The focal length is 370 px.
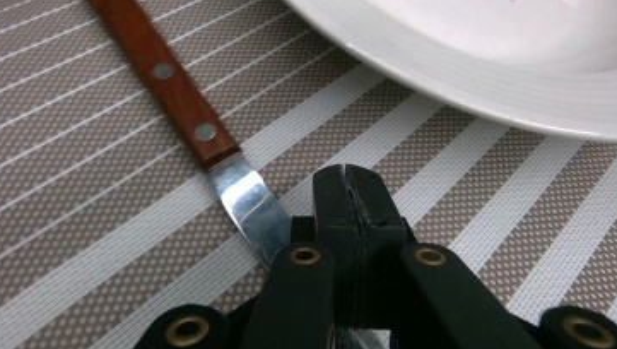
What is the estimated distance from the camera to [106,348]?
93mm

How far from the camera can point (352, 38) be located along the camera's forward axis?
0.328 ft

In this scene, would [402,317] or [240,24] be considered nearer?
[402,317]

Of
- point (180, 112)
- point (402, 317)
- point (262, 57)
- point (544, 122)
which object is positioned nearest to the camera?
point (402, 317)

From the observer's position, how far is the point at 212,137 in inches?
4.49

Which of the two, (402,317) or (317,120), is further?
(317,120)

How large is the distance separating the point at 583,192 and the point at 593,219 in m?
0.010

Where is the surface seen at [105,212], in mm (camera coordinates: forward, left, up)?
(108, 59, -11)

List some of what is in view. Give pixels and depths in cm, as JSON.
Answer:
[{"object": "striped placemat", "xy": [58, 224], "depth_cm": 10.5}, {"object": "knife", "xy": [197, 113], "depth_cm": 11.7}]

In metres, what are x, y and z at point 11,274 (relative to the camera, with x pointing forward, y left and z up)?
(0.098, 0.078, -0.026)

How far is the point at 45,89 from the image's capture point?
0.402 feet

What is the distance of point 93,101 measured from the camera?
123 mm

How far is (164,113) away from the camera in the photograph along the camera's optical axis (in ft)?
0.402

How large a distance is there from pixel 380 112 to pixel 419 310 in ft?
0.277

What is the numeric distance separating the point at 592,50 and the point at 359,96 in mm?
95

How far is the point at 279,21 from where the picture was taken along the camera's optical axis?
0.148m

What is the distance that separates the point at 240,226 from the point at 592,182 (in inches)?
4.90

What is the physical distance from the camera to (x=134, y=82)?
12.8cm
